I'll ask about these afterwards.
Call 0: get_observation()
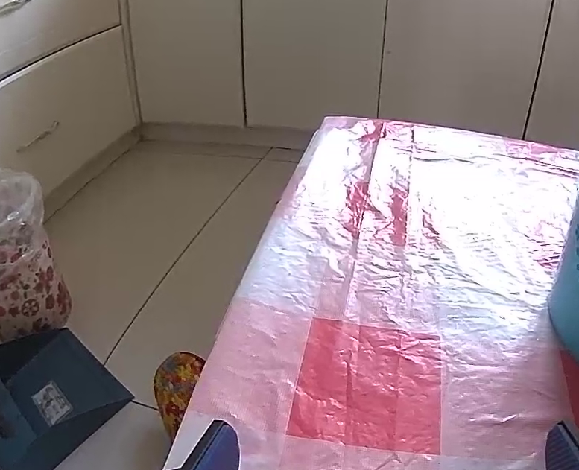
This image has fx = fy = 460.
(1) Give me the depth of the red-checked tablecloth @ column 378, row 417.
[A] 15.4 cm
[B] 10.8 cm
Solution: [A]
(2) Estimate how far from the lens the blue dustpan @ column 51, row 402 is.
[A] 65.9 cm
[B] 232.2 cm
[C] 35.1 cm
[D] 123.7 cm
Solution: [A]
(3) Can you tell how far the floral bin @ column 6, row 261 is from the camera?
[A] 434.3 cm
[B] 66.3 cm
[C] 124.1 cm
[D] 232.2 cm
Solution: [B]
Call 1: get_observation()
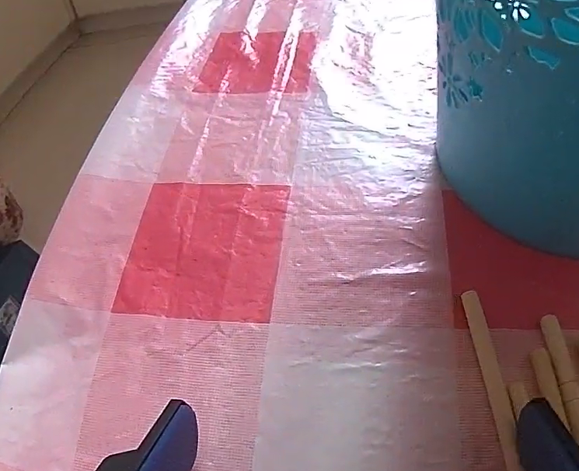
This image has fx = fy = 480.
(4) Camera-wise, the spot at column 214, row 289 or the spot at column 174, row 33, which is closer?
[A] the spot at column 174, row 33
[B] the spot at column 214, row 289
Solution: [B]
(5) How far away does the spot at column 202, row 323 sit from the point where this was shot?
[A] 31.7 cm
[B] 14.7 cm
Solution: [B]
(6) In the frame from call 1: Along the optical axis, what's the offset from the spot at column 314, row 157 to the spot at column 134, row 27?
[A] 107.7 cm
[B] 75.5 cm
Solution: [A]
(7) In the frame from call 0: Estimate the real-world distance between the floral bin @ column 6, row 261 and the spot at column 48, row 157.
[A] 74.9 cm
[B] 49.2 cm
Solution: [B]
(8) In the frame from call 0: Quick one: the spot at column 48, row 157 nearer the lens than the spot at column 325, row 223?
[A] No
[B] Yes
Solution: [A]
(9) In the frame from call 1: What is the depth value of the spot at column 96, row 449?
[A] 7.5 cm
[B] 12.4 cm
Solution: [B]
